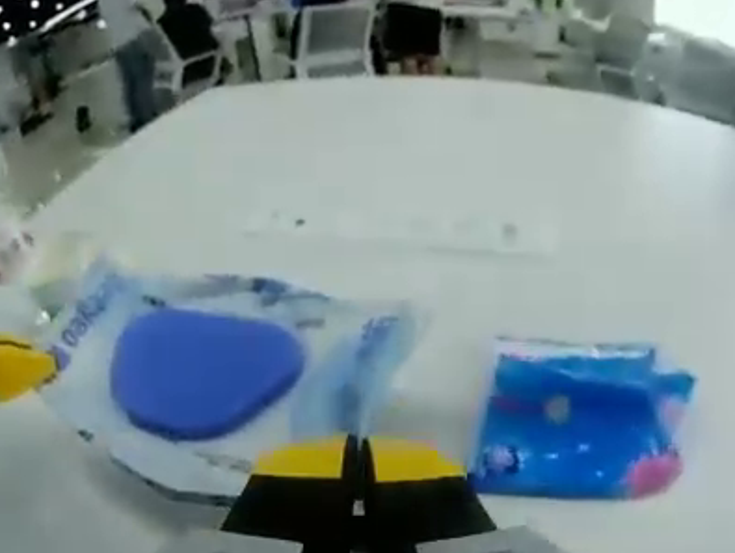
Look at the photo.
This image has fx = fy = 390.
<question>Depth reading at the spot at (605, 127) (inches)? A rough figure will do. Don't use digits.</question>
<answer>twenty-one inches</answer>
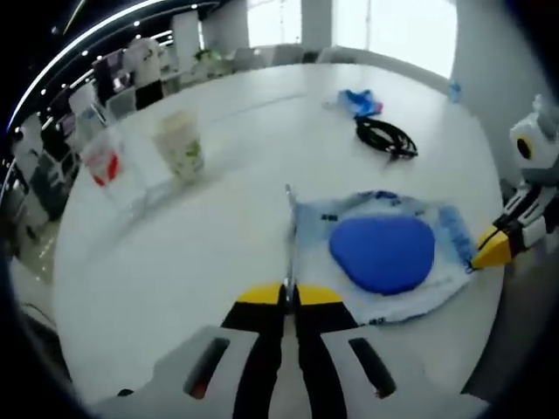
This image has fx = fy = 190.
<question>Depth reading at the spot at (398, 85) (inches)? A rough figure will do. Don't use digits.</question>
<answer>twenty-nine inches</answer>
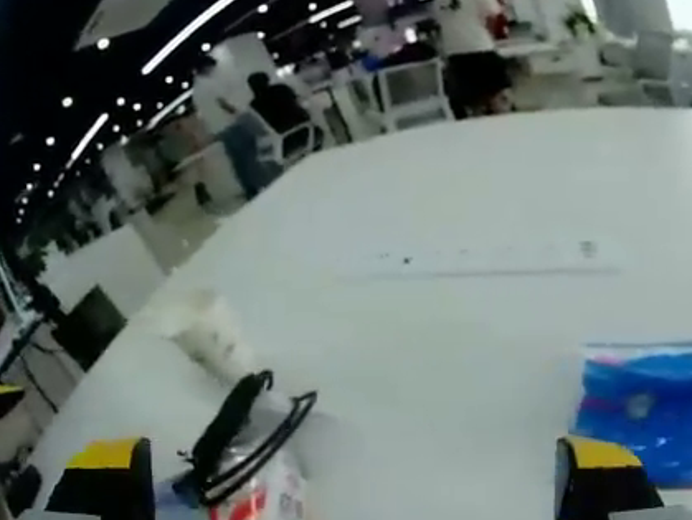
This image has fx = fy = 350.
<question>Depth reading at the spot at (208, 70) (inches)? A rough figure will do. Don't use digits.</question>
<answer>one hundred twenty inches</answer>
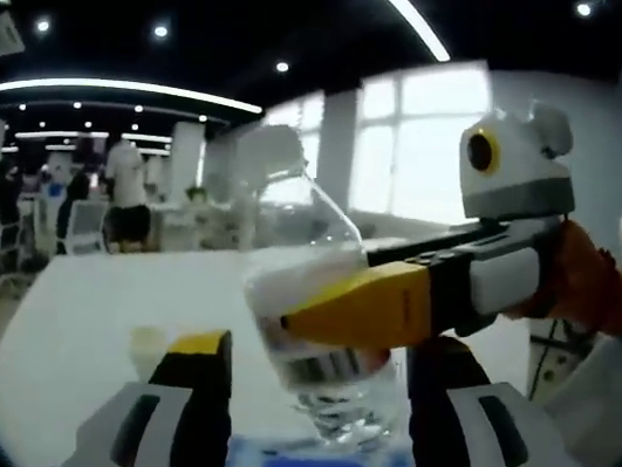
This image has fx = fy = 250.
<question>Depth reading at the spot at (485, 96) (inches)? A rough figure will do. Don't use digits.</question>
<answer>sixty-seven inches</answer>
